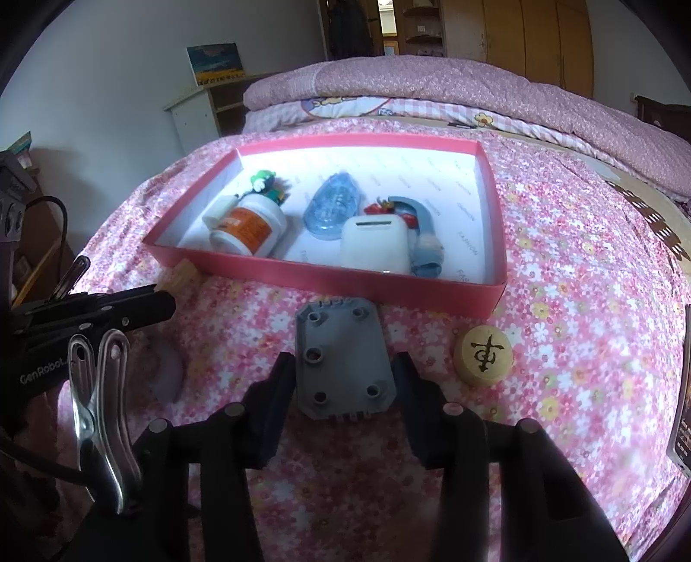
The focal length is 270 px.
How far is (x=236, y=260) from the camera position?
155mm

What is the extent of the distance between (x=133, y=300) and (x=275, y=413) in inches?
4.43

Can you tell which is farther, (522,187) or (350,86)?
(350,86)

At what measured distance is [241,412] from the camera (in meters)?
0.073

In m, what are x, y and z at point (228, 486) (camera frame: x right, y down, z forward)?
(-0.028, 0.046, 0.045)

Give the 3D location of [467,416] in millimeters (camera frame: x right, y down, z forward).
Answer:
(37, 39, 69)

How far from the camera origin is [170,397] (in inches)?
5.20

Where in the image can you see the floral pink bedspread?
(583, 268)

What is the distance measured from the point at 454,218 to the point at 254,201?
0.469ft

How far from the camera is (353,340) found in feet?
0.438

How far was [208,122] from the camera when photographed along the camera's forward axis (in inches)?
41.39

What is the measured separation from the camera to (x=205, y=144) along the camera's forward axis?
3.796ft

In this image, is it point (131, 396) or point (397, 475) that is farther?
point (131, 396)

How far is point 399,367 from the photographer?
0.105 m

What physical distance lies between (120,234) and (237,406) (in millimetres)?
351

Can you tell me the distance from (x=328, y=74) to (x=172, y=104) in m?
1.094

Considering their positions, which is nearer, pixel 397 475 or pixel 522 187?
pixel 397 475

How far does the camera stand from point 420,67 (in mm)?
522
